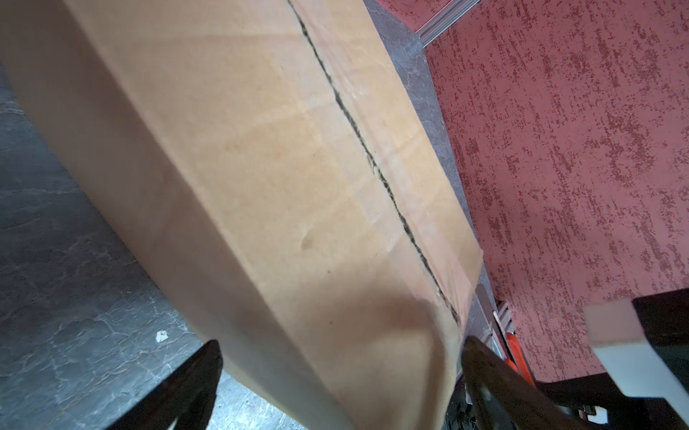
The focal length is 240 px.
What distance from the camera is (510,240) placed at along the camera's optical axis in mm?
614

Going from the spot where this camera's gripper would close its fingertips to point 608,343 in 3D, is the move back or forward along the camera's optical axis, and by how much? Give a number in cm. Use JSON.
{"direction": "forward", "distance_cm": 2.0}

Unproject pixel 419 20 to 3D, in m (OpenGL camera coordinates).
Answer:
(0.211, 0.494, -0.661)

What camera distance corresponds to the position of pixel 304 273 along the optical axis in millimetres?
75

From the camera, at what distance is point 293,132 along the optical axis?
74 mm

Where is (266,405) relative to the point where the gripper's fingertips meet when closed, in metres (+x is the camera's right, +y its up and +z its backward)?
(-0.063, -0.100, -0.109)

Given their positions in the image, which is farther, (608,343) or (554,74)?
(554,74)

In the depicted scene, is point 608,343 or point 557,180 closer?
point 608,343

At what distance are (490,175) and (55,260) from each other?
0.751m

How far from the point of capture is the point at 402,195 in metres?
0.112

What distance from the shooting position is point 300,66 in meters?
0.083

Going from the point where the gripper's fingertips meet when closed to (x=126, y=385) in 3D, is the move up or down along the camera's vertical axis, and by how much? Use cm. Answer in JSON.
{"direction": "down", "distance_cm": 5.1}

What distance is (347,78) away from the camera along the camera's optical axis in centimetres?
10.4

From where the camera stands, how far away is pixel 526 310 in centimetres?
60.5

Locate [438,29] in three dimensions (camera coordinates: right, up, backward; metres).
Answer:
(0.270, 0.481, -0.675)

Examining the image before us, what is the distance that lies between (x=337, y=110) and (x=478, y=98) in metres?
0.697

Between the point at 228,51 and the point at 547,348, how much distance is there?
2.671ft

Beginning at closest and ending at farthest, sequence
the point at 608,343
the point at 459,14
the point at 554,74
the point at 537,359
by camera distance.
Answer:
the point at 608,343 < the point at 554,74 < the point at 537,359 < the point at 459,14

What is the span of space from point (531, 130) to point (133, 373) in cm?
75.8

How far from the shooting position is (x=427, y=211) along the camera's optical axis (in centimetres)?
12.7

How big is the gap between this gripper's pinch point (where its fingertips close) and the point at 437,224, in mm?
79

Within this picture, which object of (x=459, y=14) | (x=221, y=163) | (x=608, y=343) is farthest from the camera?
(x=459, y=14)

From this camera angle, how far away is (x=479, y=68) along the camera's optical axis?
2.051 ft

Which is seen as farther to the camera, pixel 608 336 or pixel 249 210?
pixel 608 336

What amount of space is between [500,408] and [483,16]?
80.8 centimetres

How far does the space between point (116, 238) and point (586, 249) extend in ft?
2.510

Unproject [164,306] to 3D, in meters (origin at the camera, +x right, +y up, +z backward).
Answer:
(-0.128, -0.063, -0.175)
